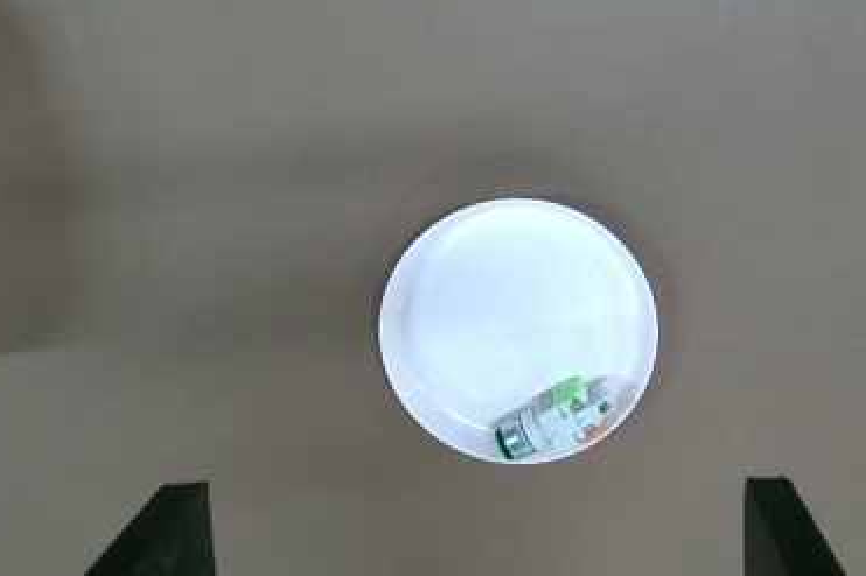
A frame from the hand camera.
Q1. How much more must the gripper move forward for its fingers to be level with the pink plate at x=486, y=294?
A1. 17.2 inches

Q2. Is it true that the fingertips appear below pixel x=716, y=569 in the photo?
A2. no

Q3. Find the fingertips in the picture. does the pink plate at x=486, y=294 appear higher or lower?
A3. higher

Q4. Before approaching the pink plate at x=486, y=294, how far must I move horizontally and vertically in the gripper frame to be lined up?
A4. left: 0.7 inches / down: 3.0 inches

